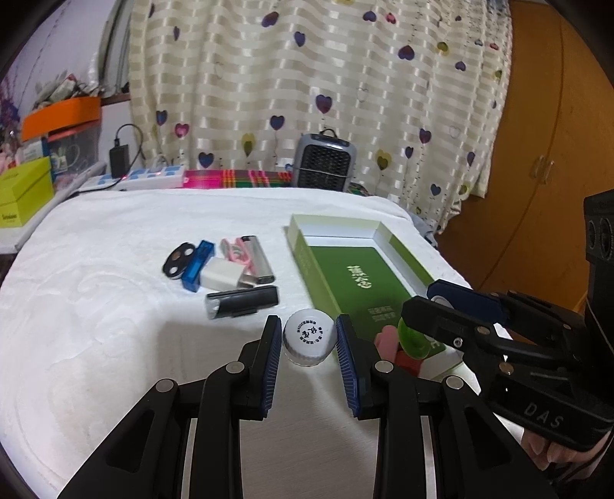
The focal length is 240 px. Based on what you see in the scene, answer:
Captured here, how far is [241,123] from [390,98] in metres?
0.499

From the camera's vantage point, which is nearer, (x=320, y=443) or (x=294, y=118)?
(x=320, y=443)

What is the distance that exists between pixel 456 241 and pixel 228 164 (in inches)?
39.26

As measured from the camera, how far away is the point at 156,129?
1.619ft

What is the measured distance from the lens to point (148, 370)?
14.2cm

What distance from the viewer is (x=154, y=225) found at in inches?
10.88

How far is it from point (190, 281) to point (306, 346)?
0.152m

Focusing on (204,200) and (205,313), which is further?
(204,200)

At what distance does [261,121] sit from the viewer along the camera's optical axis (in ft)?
1.871

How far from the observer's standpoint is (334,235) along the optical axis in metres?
0.340

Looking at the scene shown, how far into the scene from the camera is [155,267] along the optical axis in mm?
225

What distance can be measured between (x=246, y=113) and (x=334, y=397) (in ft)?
2.260

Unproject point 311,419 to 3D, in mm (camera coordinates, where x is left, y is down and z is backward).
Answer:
(-4, 118, -147)

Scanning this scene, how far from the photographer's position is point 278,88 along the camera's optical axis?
0.517m

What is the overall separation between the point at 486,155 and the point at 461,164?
0.145 metres

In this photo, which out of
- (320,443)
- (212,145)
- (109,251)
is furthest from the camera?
(212,145)

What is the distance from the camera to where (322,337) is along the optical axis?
105 mm

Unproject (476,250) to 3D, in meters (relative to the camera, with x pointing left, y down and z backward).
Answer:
(-0.744, -0.045, -0.841)

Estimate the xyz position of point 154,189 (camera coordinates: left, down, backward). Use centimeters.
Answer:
(30.2, -14.2, -38.4)

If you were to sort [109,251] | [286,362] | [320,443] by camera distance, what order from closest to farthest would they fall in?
[320,443], [286,362], [109,251]

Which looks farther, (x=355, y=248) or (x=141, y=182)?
(x=141, y=182)

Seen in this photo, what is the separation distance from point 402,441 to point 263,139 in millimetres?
702

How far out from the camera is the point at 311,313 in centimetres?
11.4
